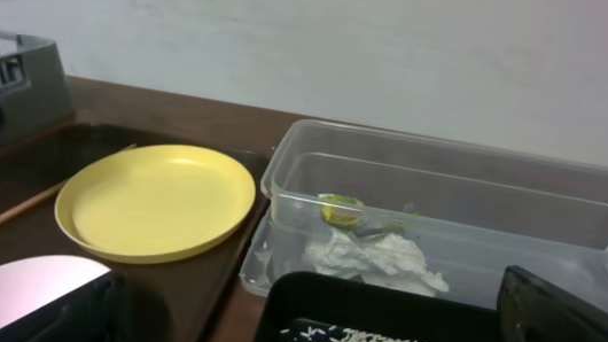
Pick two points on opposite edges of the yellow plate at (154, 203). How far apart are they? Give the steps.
Physical size ≈ 18.1 cm
Opposite edges: (55, 213), (254, 195)
Apparent size = √((254 − 55)² + (213 − 195)²) = 200 px
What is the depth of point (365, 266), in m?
0.278
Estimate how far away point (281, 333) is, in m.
0.269
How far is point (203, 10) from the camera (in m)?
0.574
